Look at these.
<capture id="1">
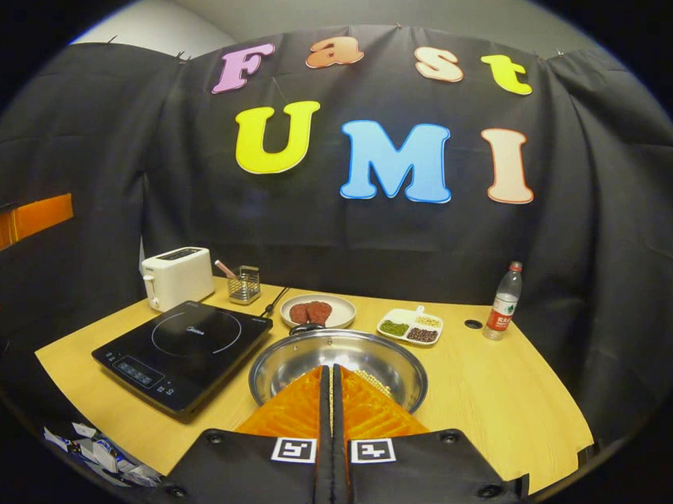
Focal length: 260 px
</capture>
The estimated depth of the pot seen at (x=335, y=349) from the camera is 18in.
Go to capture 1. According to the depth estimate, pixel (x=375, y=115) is 30in from the camera.
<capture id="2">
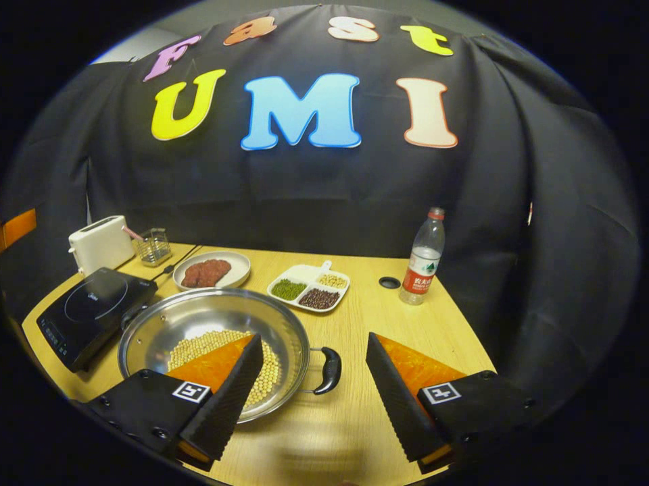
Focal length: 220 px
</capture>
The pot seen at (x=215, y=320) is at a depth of 13in.
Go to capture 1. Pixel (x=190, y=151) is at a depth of 33in.
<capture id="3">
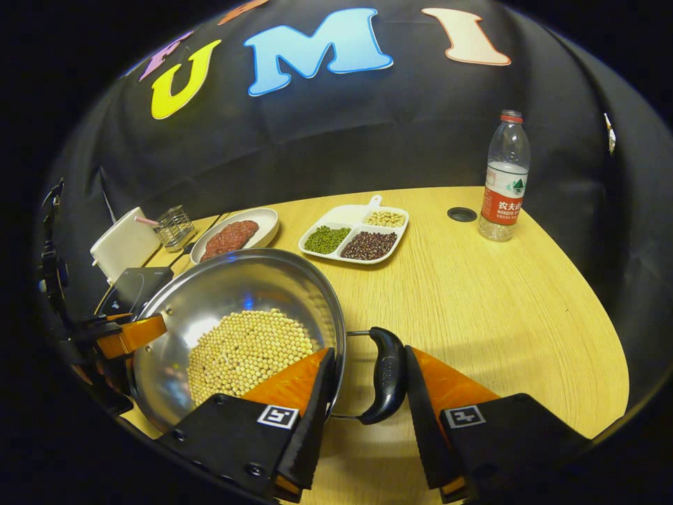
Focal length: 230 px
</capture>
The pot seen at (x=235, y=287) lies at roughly 10in from the camera.
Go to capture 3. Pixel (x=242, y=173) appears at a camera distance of 23in.
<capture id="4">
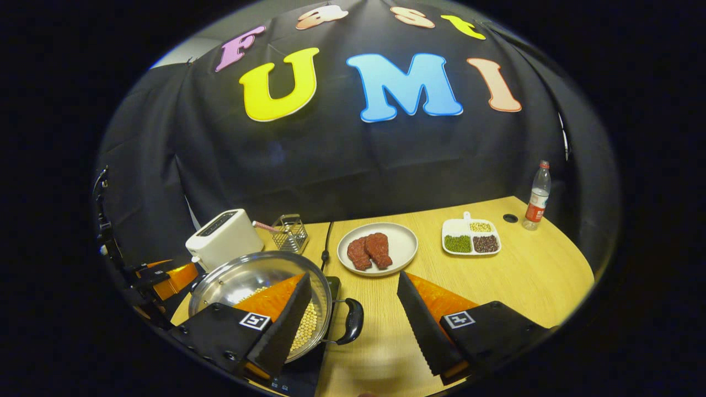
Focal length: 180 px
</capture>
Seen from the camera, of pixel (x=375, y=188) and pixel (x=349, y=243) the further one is pixel (x=375, y=188).
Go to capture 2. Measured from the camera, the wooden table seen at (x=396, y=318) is 15in away.
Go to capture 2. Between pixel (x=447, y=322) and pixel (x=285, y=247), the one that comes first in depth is pixel (x=447, y=322).
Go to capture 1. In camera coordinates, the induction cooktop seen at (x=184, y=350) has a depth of 15in.
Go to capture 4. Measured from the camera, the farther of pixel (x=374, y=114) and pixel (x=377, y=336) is pixel (x=374, y=114).
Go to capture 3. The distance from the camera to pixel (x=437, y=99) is 14in.
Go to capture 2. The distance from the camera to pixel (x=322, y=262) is 25in.
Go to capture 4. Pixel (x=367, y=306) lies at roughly 12in from the camera.
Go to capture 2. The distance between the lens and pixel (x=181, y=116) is 20in.
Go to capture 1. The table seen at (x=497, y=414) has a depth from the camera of 11in.
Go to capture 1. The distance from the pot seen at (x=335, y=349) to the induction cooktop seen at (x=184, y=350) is 12in.
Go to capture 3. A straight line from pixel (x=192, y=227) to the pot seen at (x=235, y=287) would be 18in long.
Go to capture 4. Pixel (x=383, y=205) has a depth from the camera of 25in.
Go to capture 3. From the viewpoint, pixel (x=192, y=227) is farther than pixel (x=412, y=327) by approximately 14in.
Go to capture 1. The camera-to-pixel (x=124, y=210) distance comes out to 32in.
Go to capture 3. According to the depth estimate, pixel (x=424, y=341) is 8in from the camera.
